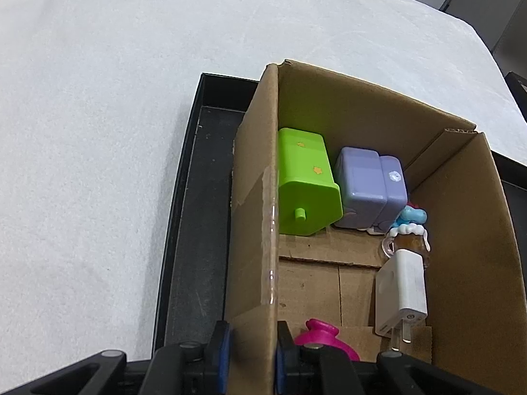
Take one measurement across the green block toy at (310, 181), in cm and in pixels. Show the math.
Physical size ≈ 6.6 cm
Endpoints: (310, 133), (310, 234)
Size in the image = 234 − 133 = 101 px
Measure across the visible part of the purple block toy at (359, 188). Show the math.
Physical size ≈ 5.6 cm
Endpoints: (358, 148), (361, 228)
Size in the image = √((361 − 358)² + (228 − 148)²) = 80 px
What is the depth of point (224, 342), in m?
0.122
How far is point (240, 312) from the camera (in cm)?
15.2
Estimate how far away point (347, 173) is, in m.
0.227
